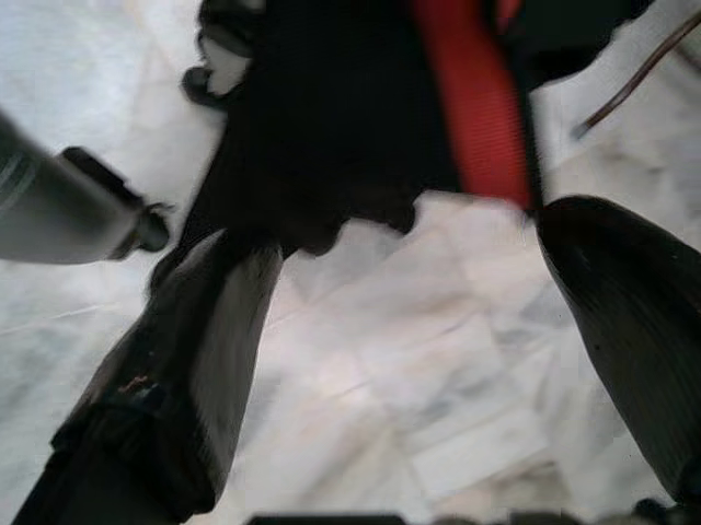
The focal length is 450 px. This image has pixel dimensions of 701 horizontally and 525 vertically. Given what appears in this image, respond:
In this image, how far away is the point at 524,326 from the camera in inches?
36.68

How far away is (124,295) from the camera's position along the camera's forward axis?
0.707 m

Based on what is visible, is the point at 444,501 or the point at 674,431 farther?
the point at 444,501

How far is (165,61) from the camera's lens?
714mm

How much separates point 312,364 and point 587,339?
752 millimetres

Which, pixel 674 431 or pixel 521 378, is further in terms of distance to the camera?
pixel 521 378

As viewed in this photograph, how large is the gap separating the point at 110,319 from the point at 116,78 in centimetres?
38.3

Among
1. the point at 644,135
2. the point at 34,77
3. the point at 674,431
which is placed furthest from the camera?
the point at 644,135

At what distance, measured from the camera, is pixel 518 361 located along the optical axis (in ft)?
3.051

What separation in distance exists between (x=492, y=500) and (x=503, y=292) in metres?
0.438

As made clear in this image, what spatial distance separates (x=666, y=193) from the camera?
102.0 cm

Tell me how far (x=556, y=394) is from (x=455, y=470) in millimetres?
280

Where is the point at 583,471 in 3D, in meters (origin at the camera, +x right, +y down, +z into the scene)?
(0.523, 0.479, 0.980)

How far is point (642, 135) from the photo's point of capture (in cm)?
99.2

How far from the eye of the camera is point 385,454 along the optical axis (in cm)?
85.7

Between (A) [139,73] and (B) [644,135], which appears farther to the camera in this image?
(B) [644,135]

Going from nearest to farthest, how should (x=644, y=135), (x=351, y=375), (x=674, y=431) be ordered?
(x=674, y=431), (x=351, y=375), (x=644, y=135)

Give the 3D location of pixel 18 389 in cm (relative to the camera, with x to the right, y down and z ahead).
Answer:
(-50.5, 20.2, 67.3)

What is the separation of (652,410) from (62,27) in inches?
33.80

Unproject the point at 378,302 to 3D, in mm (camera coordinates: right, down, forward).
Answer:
(56, 86, 843)

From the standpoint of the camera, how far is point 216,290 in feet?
0.227

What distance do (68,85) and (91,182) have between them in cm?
45.8

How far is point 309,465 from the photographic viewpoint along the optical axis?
2.676ft
